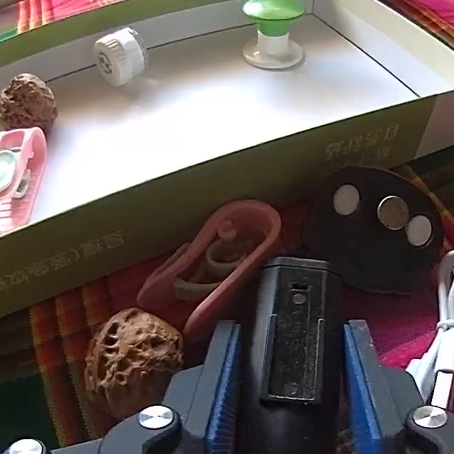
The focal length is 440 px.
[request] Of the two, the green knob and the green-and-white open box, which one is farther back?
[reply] The green knob lies farther out.
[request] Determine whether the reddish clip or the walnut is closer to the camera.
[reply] the reddish clip
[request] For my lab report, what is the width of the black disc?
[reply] It measures about 4.5 centimetres.
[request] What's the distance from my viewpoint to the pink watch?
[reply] Estimated at 13.8 centimetres.
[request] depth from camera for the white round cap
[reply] I'd estimate 18.9 centimetres.
